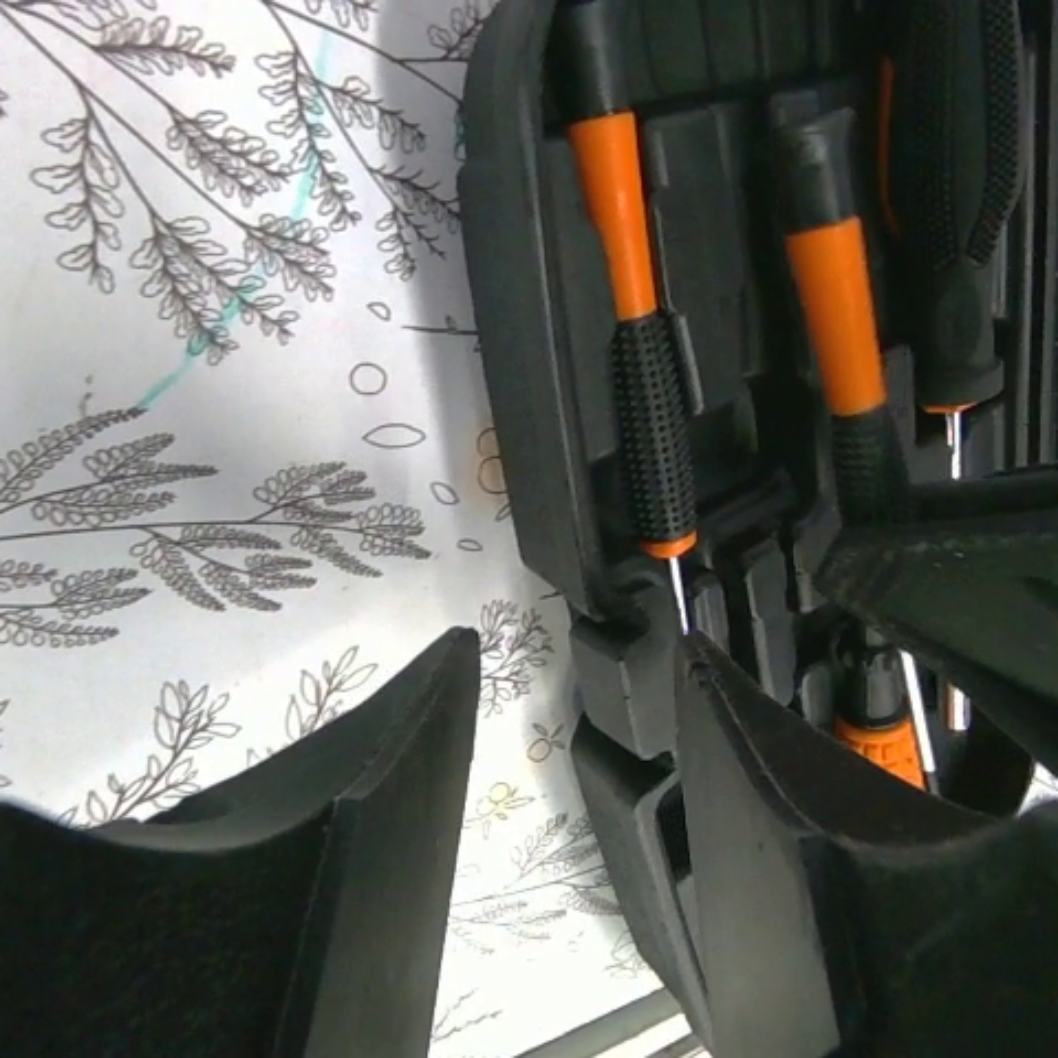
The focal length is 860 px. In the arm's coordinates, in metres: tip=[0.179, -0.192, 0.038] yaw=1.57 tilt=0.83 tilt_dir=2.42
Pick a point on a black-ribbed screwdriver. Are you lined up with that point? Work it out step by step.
Black-ribbed screwdriver: pixel (585, 45)
Spot straight below the gripper: (486, 598)
Gap right in the picture: about 0.005 m
Gap up in the picture: about 0.095 m
Picture right, in the arm's axes = (cos(yaw), sin(yaw)) = (cos(1.57), sin(1.57)) = (0.001, 1.000)
Picture up, in the arm's axes = (-sin(yaw), cos(yaw)) = (-1.000, 0.001)
Move = gap right * picture right + gap up * picture up = 0.005 * (0.001, 1.000) + 0.095 * (-1.000, 0.001) = (-0.095, 0.005) m
New position = tip + move = (0.179, -0.192) + (-0.095, 0.005) = (0.084, -0.187) m
Distance to move = sqrt((-0.095)^2 + 0.005^2) = 0.095 m
Lined up (within 0.02 m)? 0.095 >= 0.02, so no
